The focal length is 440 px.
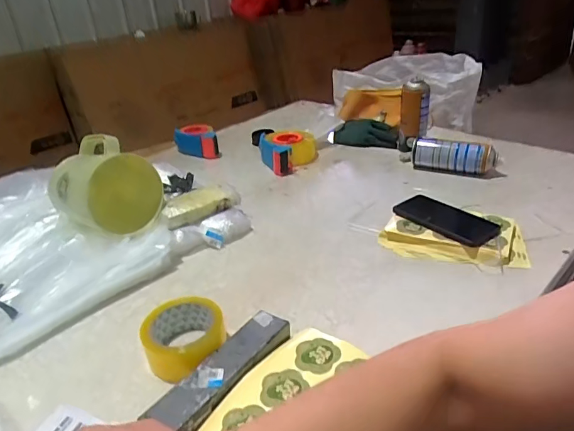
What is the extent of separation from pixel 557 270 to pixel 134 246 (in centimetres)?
66.3

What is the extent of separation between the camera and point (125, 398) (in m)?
0.52

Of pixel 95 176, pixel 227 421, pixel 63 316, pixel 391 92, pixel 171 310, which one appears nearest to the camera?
pixel 227 421

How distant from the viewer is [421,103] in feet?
3.28

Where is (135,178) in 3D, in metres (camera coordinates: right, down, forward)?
(-0.281, -0.068, 0.827)

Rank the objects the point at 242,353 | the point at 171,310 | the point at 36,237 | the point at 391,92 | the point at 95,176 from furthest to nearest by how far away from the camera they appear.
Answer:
the point at 391,92, the point at 95,176, the point at 36,237, the point at 171,310, the point at 242,353

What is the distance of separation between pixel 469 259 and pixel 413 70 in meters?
0.96

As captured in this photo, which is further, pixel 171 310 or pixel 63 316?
pixel 63 316

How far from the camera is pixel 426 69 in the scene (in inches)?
53.72

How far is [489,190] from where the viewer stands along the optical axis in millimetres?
944

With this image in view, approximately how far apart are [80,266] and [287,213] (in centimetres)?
39.8

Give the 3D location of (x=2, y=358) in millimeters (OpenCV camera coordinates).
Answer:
(-381, 191, 594)

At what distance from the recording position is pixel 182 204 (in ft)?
2.70

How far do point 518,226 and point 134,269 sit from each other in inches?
25.44

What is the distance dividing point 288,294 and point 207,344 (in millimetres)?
158

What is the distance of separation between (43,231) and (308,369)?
512 mm

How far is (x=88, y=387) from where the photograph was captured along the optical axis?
547 millimetres

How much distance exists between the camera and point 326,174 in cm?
106.6

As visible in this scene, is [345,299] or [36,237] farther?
[36,237]

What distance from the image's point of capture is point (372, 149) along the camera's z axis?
114.8 centimetres

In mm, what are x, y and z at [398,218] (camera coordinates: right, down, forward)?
(197, 6, 782)

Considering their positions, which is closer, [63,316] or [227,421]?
[227,421]

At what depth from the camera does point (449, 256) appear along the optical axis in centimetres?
71.0
